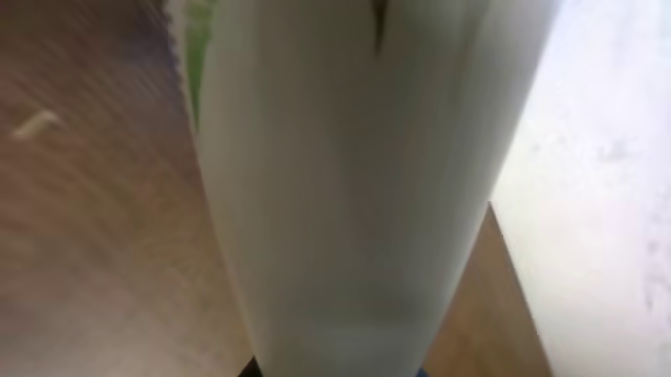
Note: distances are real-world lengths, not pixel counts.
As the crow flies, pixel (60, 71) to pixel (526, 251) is 15.7 inches.
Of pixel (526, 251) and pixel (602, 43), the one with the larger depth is pixel (526, 251).
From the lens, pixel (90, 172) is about 5.2 inches away.
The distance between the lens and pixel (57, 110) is 4.9 inches.
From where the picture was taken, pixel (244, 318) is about 7.2 inches away.
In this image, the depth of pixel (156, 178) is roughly 5.8 inches.
